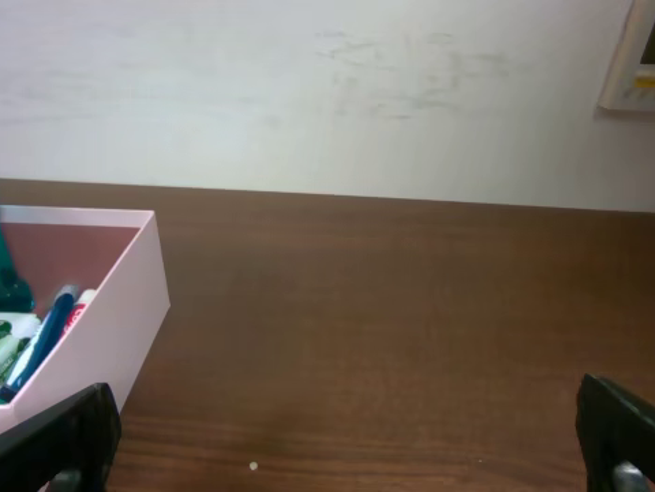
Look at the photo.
Q: How much further from the camera does point (66, 263) appear to be than point (17, 432), in centimeters? Answer in JSON.
A: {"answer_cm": 29.3}
Q: Does point (450, 108) lie beyond 20 centimeters of the camera? Answer in JSON.
A: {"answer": true}
Q: How far does point (17, 432) sit from point (139, 395), in centimeters? Answer in JSON.
A: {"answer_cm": 25.9}
Q: Guess how far point (25, 335) is from the lens. Measure in centimeters. Answer in JSON.
A: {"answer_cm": 31.5}
